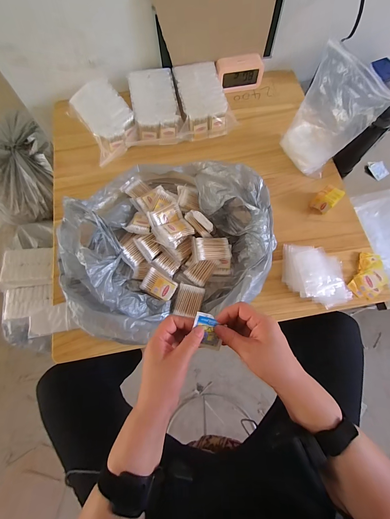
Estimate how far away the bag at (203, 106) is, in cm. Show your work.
Opposite edges: (197, 63), (212, 138)
Real size ≈ 22.3 cm
Size in pixels = sqrt((212 - 197)^2 + (138 - 63)^2) = 76 px
Focal length ≈ 240 px
Distance from the camera = focal length * real size / size in pixels = 240 * 22.3 / 76 = 70.4 cm
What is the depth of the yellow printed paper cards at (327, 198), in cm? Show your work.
Opposite edges: (314, 211), (337, 188)
Real size ≈ 8.2 cm
Size in pixels = sqrt((337 - 314)^2 + (211 - 188)^2) = 33 px
Distance from the camera = focal length * real size / size in pixels = 240 * 8.2 / 33 = 59.6 cm
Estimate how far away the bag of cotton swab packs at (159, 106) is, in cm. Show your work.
Opposite edges: (149, 69), (163, 145)
Real size ≈ 22.2 cm
Size in pixels = sqrt((163 - 149)^2 + (145 - 69)^2) = 77 px
Distance from the camera = focal length * real size / size in pixels = 240 * 22.2 / 77 = 69.2 cm
